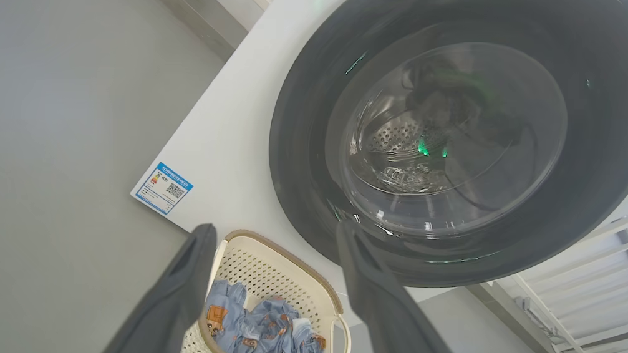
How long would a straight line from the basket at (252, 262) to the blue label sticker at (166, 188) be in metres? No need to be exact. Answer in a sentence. Measured point to point, the basket at (252, 262) and the blue label sticker at (166, 188) are 0.20 m apart.
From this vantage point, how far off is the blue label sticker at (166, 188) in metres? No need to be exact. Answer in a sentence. The blue label sticker at (166, 188) lies at roughly 0.50 m from the camera.
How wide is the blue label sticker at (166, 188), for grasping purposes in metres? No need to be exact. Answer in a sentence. Side to side, the width of the blue label sticker at (166, 188) is about 0.06 m.
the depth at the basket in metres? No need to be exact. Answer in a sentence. The depth of the basket is 0.57 m.
